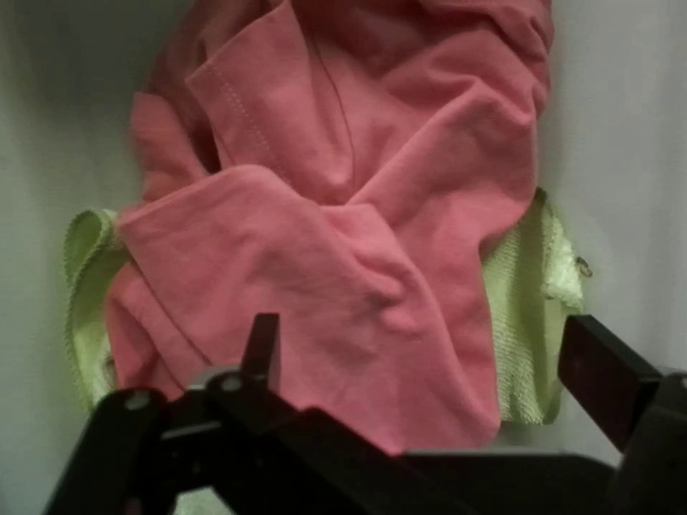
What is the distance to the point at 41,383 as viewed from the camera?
0.729ft

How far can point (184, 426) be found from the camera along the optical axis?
0.11m

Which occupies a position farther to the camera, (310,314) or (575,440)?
(575,440)

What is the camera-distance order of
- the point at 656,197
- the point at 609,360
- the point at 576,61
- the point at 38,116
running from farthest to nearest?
the point at 38,116, the point at 576,61, the point at 656,197, the point at 609,360

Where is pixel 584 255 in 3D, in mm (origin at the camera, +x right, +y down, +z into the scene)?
(95, -1, 211)

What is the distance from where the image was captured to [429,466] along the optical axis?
8.8 centimetres

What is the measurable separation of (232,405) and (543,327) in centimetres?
17.2

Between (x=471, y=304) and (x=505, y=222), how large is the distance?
37mm

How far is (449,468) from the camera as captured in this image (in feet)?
0.29

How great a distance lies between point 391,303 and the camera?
18.9 cm

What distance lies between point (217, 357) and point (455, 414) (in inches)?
3.63

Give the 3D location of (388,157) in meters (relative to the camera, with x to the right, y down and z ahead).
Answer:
(0.017, -0.040, 0.208)

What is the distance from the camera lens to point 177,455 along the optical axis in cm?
10.9

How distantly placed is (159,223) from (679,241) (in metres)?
0.17

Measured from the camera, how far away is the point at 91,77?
225 mm

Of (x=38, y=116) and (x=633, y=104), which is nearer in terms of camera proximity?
(x=633, y=104)

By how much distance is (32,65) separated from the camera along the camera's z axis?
0.22 m

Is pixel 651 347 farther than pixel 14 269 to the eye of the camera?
No

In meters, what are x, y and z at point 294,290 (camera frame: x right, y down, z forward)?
(-0.018, 0.012, 0.186)

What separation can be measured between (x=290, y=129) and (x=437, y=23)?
0.233 ft

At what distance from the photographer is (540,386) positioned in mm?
252

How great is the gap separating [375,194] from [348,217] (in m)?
0.02

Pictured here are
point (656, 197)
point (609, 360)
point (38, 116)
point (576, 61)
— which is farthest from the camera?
point (38, 116)
